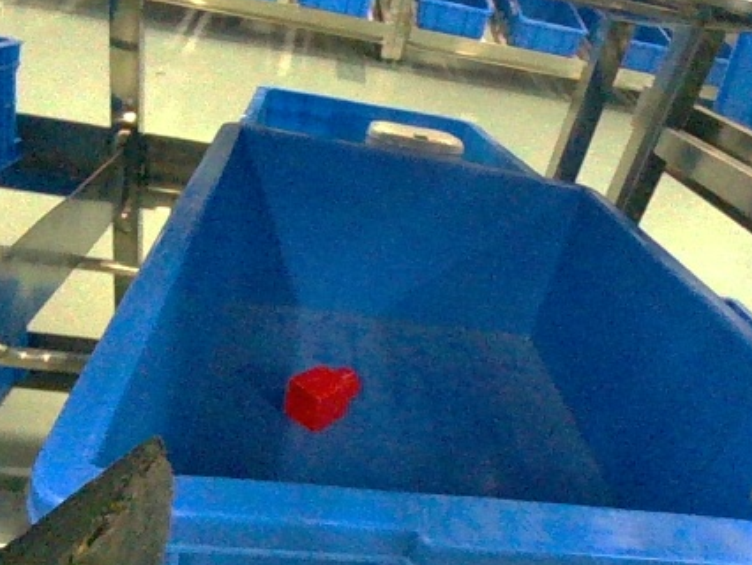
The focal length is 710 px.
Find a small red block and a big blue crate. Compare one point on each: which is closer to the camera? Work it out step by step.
Small red block: at (318, 392), depth ≈ 52.5 cm
Big blue crate: at (519, 530), depth ≈ 22.6 cm
Depths: 22.6 < 52.5
Closer: big blue crate
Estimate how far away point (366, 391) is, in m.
0.603
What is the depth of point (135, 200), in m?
1.029
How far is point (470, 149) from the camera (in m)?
0.980
